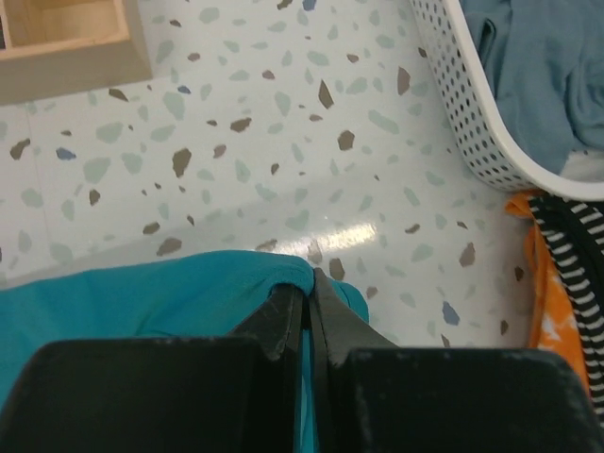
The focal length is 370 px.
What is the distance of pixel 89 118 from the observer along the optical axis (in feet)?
0.990

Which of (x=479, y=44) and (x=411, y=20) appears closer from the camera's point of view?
(x=479, y=44)

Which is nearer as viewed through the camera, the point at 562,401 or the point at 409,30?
the point at 562,401

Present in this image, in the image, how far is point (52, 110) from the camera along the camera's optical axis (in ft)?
0.982

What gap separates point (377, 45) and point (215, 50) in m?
0.146

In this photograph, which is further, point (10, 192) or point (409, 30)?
point (409, 30)

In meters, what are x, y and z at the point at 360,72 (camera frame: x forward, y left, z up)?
(0.333, -0.046, 0.144)

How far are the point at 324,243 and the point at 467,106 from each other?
0.504 ft

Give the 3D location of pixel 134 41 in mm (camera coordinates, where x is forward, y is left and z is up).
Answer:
(268, 128, 140)

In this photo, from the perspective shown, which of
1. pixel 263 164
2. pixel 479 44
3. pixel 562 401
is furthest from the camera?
pixel 263 164

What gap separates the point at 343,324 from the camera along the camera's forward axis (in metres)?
0.089

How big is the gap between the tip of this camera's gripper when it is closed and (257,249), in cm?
15.8

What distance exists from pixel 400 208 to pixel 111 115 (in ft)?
0.832

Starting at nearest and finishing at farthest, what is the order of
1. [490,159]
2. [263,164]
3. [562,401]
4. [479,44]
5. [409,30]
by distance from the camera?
[562,401], [479,44], [490,159], [263,164], [409,30]

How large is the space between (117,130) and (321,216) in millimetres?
182

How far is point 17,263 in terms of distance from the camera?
0.280 meters

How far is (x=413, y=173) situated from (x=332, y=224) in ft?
0.282

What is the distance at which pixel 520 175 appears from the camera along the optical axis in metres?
0.268

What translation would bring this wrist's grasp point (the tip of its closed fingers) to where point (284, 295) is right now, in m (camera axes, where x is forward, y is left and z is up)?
(-0.038, 0.006, -0.001)

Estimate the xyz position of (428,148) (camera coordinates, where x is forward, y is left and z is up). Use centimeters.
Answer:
(33.0, -10.6, 7.5)

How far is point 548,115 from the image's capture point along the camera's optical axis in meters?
0.295

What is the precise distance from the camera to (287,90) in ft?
1.061

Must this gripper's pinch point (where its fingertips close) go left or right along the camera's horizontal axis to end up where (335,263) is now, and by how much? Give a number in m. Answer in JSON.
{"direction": "right", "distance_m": 0.023}

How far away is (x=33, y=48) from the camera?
251 millimetres

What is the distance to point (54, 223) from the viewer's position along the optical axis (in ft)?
0.943

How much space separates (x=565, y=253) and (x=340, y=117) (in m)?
0.203

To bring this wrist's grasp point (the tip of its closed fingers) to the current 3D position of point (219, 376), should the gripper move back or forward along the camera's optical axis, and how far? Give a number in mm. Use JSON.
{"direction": "back", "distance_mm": 117}
